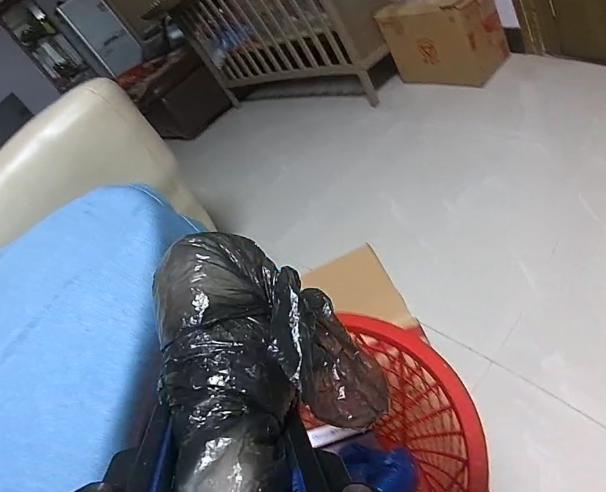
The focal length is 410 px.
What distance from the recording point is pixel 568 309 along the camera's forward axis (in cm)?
75.8

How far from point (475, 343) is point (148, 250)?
71.9 cm

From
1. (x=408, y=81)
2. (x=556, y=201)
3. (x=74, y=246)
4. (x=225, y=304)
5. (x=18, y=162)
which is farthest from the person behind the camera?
(x=408, y=81)

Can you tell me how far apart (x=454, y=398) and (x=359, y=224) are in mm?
1073

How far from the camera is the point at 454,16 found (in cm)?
136.0

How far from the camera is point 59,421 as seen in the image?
0.24m

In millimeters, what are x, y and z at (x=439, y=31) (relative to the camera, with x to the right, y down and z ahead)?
(608, -908, 1466)

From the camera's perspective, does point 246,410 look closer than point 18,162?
Yes

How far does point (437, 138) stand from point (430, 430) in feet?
4.42

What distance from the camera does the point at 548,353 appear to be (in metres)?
0.71

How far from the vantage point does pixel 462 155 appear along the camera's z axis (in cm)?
129.0

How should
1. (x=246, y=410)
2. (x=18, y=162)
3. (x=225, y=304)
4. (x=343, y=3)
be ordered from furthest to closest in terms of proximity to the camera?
(x=343, y=3)
(x=18, y=162)
(x=225, y=304)
(x=246, y=410)

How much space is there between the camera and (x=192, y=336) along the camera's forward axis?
4.52 inches

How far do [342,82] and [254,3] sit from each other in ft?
2.04

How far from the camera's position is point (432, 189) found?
1.23 m

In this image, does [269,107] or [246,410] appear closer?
[246,410]

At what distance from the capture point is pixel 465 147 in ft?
4.30

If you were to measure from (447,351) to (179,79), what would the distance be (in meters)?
2.38

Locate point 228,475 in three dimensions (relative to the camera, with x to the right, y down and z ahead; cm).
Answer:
(-1.6, 5.3, 8.2)

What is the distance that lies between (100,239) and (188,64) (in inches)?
95.16

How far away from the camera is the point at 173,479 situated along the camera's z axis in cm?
8.5

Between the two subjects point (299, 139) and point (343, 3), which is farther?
point (299, 139)

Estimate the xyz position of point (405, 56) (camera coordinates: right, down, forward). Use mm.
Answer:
(503, -880, 1690)
